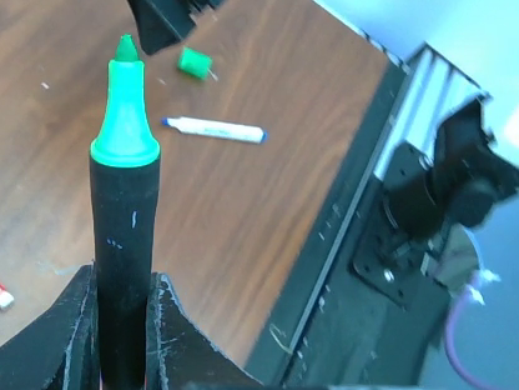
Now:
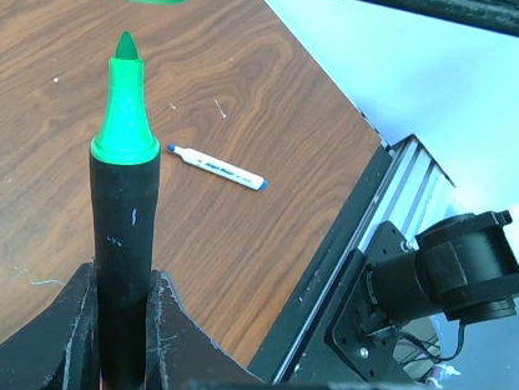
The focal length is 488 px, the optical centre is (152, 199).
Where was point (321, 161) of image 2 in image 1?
[324, 97]
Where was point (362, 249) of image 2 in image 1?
[379, 174]
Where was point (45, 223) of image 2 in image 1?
[59, 218]
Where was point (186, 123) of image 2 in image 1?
[177, 93]
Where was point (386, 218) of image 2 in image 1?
[403, 137]
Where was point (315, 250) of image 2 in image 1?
[328, 187]
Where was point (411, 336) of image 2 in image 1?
[437, 250]
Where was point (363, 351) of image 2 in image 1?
[388, 275]
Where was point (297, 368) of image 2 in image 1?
[323, 303]
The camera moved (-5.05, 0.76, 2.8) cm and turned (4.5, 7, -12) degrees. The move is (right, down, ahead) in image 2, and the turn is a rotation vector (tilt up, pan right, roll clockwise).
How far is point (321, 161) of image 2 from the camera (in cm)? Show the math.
Same point in image 1: (324, 97)
Lens distortion: small
Corrected for the turn = (324, 97) rotated by (-4.5, -7, 12) degrees = (271, 169)
Parallax in x = 271 - 321 = -50 px
Pixels from centre = 271 - 152 = 119 px
Depth = (focal length * move right - pixels from centre * move ahead) / parallax = (488 * (-5.05) - 119 * 2.8) / (-50) = (-2464.4 - 333.2) / (-50) = -2797.6 / (-50) = 56.0 cm
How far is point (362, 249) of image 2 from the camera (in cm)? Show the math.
Same point in image 1: (379, 174)
Lens distortion: small
Corrected for the turn = (379, 174) rotated by (-4.5, -7, 12) degrees = (307, 252)
Parallax in x = 307 - 362 = -55 px
Pixels from centre = 307 - 152 = 155 px
Depth = (focal length * move right - pixels from centre * move ahead) / parallax = (488 * (-5.05) - 155 * 2.8) / (-55) = (-2464.4 - 434) / (-55) = -2898.4 / (-55) = 52.7 cm
